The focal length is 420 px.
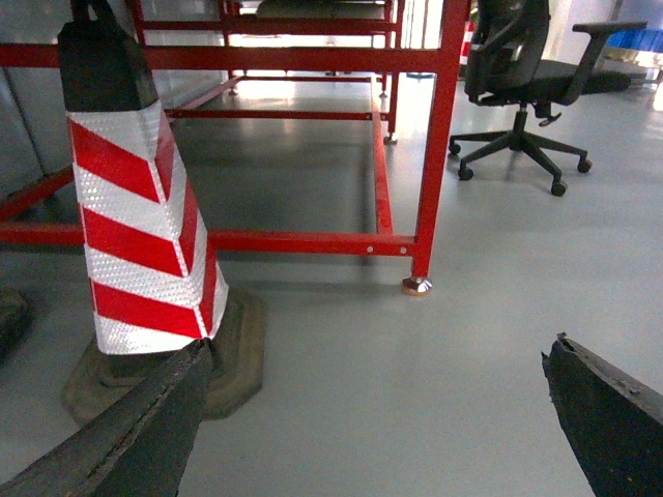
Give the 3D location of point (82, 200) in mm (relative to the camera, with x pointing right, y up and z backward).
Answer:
(-390, 87, -633)

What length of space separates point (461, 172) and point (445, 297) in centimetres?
85.2

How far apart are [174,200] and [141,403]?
659mm

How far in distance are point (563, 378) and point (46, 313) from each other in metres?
1.184

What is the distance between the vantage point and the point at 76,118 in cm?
58.9

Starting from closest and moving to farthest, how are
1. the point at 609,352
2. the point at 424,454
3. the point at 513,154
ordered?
the point at 424,454, the point at 609,352, the point at 513,154

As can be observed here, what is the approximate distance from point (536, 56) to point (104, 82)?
1.453m

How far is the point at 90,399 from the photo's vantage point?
746 millimetres

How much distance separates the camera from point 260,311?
968 millimetres

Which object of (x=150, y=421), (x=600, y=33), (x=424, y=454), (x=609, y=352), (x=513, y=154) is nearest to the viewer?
(x=150, y=421)

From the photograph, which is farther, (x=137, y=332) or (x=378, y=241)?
(x=378, y=241)

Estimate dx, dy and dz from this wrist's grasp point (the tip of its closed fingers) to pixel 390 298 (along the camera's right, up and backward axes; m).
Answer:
(0.126, -0.083, -0.947)

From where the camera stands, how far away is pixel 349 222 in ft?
4.602

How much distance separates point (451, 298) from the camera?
1049 millimetres

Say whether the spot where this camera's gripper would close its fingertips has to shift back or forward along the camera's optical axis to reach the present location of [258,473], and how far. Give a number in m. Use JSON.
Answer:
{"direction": "forward", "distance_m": 0.562}

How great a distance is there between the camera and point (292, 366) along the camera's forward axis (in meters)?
0.855

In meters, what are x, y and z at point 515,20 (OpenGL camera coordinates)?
(0.630, 0.835, -1.443)

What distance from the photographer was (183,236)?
2.311ft

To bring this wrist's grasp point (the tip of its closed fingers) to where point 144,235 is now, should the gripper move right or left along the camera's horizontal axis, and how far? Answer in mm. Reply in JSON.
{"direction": "left", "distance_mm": 318}

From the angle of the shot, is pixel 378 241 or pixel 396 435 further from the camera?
pixel 378 241

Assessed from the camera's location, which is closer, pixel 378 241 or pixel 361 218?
pixel 378 241

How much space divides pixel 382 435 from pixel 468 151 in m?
1.697

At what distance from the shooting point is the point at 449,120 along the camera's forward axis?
842 mm

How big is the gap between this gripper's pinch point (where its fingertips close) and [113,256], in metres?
0.681

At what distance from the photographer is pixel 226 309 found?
2.972 ft

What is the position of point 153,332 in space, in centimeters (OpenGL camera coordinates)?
(-32.5, -13.5, -73.6)

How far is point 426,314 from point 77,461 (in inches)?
38.34
